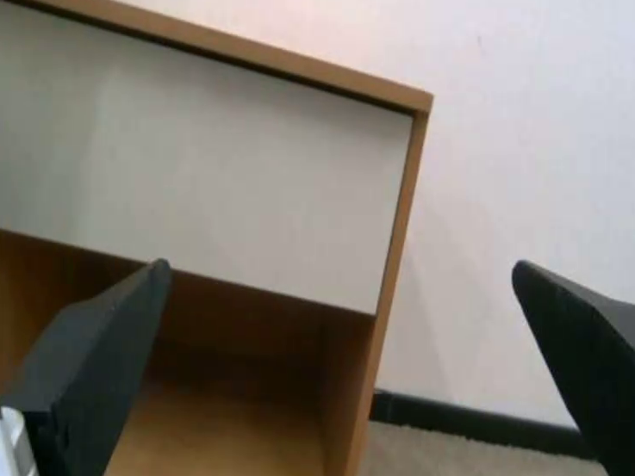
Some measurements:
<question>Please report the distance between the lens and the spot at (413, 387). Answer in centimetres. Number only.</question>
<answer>79</answer>
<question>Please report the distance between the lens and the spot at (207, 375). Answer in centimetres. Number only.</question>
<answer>65</answer>
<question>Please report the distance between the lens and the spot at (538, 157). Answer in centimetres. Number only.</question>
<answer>74</answer>
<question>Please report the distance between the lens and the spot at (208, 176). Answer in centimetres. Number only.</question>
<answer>37</answer>
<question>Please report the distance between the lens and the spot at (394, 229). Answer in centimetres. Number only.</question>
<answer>40</answer>
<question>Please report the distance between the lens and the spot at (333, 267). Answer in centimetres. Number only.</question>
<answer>40</answer>
